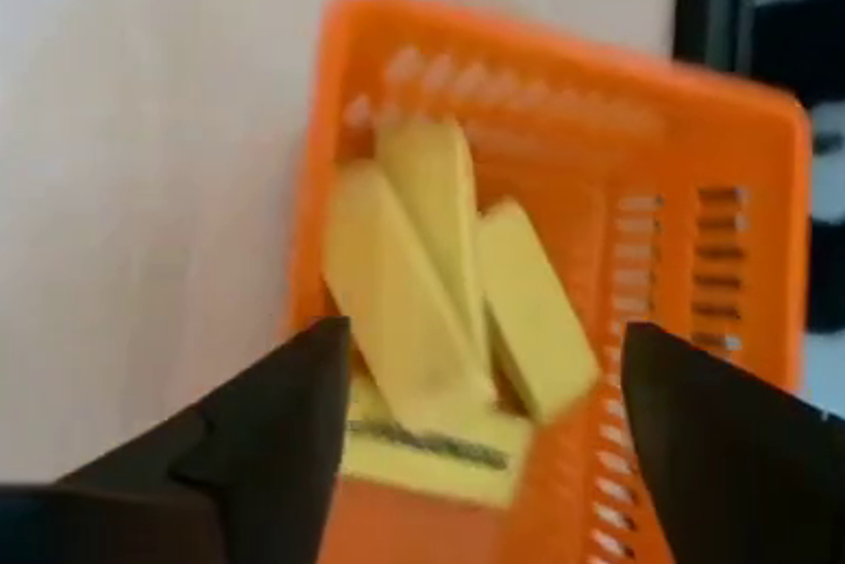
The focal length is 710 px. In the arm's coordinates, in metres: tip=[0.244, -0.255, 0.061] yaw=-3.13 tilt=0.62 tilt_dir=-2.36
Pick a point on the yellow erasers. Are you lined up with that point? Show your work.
Yellow erasers: pixel (436, 284)
Going straight down, the gripper lands at: (370, 331)
Error right in the image: about 0.012 m
Error up in the image: about 0.010 m
Image right, in the arm's axes = (cos(yaw), sin(yaw)) = (cos(-3.13), sin(-3.13)) = (-1.000, -0.012)
Image up, in the arm's axes = (-sin(yaw), cos(yaw)) = (0.012, -1.000)
Move = error right * image right + error up * image up = 0.012 * (-1.000, -0.012) + 0.010 * (0.012, -1.000) = (-0.012, -0.010) m
New position = tip + move = (0.244, -0.255) + (-0.012, -0.010) = (0.232, -0.265) m
Distance to move = sqrt((-0.012)^2 + (-0.010)^2) = 0.016 m
Lined up (within 0.02 m)? 0.016 < 0.02, so yes
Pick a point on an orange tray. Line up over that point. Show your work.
Orange tray: pixel (739, 264)
Going straight down, the gripper lands at: (370, 331)
Error right in the image: about 0.087 m
Error up in the image: about 0.014 m
Image right, in the arm's axes = (cos(yaw), sin(yaw)) = (cos(-3.13), sin(-3.13)) = (-1.000, -0.012)
Image up, in the arm's axes = (-sin(yaw), cos(yaw)) = (0.012, -1.000)
Move = error right * image right + error up * image up = 0.087 * (-1.000, -0.012) + 0.014 * (0.012, -1.000) = (-0.087, -0.015) m
New position = tip + move = (0.244, -0.255) + (-0.087, -0.015) = (0.157, -0.270) m
Distance to move = sqrt((-0.087)^2 + (-0.015)^2) = 0.088 m
Lined up already (within 0.02 m)? 0.088 >= 0.02, so no
